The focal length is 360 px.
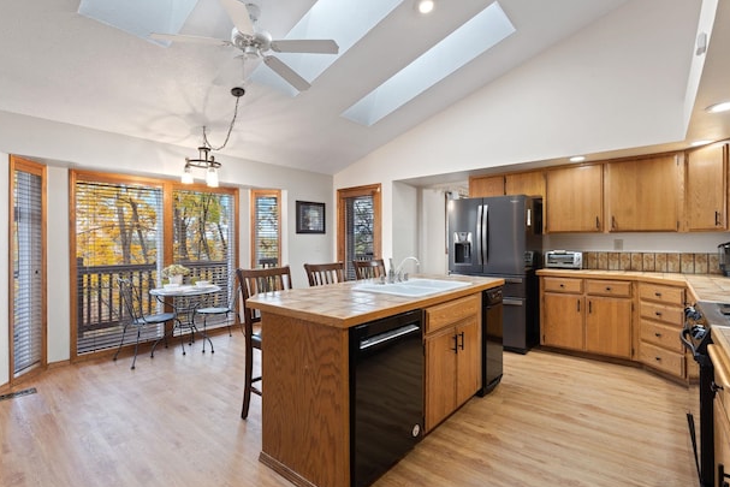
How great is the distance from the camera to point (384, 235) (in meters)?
5.31

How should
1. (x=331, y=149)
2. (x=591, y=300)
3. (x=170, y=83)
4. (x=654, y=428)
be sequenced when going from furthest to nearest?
(x=331, y=149) → (x=591, y=300) → (x=170, y=83) → (x=654, y=428)

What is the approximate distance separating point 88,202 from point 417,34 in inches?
146

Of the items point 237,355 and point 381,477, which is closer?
point 381,477

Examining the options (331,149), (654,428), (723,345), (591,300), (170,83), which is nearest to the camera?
(723,345)

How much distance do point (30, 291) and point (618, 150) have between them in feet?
18.9

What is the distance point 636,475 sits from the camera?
187 centimetres

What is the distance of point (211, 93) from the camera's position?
10.8ft

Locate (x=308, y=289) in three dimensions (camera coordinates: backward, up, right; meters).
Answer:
(-2.57, -0.33, -0.40)

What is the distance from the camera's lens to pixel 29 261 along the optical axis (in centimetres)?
335

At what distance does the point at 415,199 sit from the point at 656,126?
3071mm

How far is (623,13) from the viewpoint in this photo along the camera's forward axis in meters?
3.42

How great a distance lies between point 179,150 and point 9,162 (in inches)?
57.2

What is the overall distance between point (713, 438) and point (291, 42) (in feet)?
9.68

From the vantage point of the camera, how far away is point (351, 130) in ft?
14.9

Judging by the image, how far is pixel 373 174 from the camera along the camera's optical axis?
5385mm

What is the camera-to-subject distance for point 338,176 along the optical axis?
5832 millimetres

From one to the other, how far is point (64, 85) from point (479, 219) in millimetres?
4010

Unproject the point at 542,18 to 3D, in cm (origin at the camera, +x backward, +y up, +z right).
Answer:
(-336, 210, 167)

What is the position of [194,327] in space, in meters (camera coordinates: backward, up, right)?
(-4.45, -1.04, -2.11)

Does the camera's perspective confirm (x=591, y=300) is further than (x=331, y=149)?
No

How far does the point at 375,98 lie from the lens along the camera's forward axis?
4.46m
